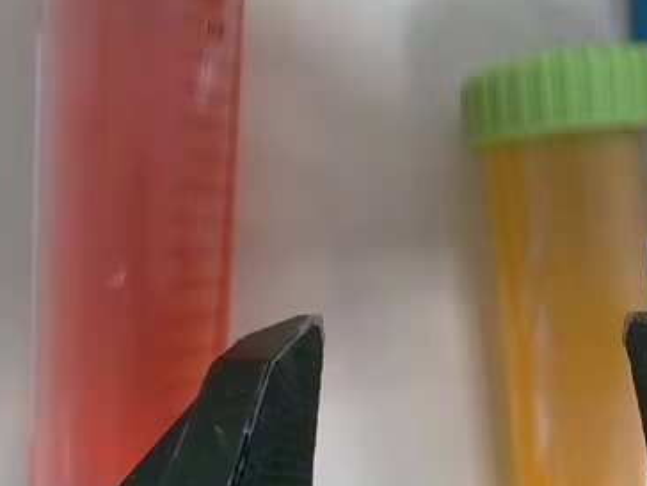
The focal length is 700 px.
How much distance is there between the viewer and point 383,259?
0.13 m

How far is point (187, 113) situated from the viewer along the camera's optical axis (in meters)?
0.11

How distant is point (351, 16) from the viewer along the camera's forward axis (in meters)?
0.13

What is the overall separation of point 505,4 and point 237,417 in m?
0.10

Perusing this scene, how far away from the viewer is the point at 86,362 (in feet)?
0.35

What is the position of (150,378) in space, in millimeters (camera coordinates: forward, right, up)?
(109, -26, -20)

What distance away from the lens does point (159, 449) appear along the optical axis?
0.231ft

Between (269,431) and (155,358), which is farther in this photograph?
(155,358)

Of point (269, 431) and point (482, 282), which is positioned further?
point (482, 282)

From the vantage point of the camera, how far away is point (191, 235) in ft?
0.37

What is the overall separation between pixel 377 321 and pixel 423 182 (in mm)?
27

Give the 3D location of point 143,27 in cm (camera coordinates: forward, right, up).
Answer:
(10.6, -2.5, 3.1)

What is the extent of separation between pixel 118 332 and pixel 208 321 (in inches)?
0.57

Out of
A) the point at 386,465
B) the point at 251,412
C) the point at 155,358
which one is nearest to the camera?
the point at 251,412

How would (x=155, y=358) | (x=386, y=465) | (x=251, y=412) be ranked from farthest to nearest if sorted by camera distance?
(x=386, y=465) → (x=155, y=358) → (x=251, y=412)

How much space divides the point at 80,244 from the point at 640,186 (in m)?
0.09

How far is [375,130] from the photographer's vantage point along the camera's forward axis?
12.9cm

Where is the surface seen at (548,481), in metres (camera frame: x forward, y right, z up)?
(0.121, 0.040, -0.043)

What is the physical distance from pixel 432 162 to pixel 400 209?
1.1 cm

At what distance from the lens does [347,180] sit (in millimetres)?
128

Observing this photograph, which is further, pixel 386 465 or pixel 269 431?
pixel 386 465

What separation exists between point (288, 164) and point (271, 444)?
0.06m

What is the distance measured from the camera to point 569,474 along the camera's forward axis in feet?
0.39
